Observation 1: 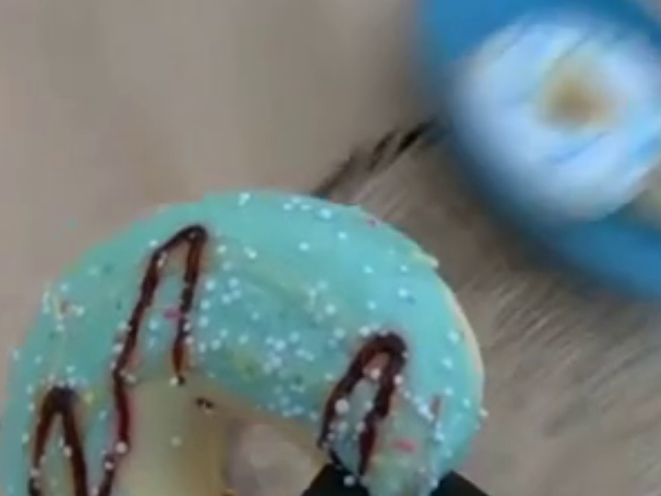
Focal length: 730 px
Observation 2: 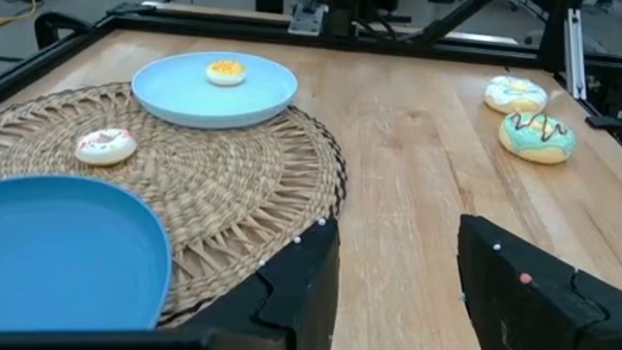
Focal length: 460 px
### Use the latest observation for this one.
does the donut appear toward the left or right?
right

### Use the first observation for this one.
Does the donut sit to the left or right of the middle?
right

